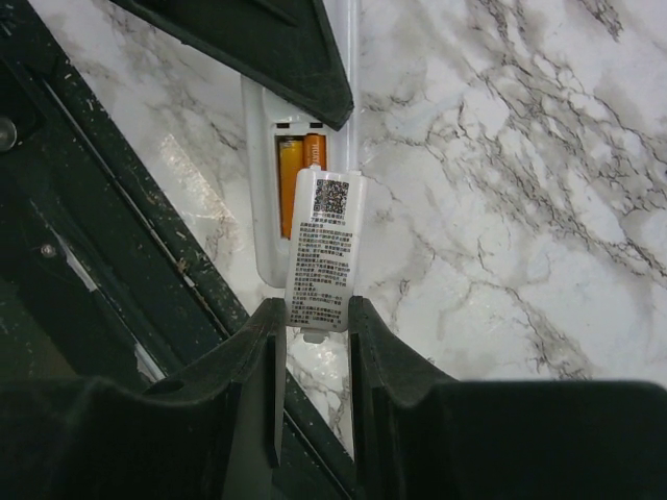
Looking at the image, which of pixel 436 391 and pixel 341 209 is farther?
pixel 341 209

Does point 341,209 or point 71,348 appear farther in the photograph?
point 71,348

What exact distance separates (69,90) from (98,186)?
0.271ft

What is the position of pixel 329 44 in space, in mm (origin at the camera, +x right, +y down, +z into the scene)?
(-2, -73, 143)

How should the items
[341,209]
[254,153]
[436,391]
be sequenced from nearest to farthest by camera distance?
[436,391] < [341,209] < [254,153]

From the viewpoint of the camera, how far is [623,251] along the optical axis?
1.124 feet

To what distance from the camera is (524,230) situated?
0.341 meters

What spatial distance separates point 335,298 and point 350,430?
0.260m

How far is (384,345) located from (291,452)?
0.311m

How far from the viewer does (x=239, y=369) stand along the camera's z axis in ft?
0.267

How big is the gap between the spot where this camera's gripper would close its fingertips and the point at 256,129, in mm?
77

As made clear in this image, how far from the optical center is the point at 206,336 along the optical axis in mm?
354

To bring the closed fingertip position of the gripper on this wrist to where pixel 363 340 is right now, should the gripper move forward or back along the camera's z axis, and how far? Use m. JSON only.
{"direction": "back", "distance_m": 0.051}

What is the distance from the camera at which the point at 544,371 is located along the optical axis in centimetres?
35.3

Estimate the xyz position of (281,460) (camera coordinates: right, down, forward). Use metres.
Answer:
(-0.048, 0.186, 0.362)

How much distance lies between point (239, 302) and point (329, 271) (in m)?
0.229

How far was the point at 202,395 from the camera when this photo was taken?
0.211 feet

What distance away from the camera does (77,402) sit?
0.032 meters

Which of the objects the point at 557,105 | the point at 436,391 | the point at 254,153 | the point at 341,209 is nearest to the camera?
the point at 436,391

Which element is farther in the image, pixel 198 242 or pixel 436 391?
pixel 198 242

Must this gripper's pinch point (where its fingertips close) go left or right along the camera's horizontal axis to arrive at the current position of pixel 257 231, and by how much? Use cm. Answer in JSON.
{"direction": "left", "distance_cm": 2.9}

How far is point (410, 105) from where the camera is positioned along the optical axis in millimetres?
332

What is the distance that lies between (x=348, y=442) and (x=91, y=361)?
0.771 ft

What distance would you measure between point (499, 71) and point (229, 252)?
26.6 cm

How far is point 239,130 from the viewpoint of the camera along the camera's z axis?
334 mm

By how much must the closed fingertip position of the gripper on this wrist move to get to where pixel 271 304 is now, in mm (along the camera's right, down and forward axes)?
(-14, -3, -20)

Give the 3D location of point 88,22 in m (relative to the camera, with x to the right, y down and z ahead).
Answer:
(-0.200, -0.185, 0.326)
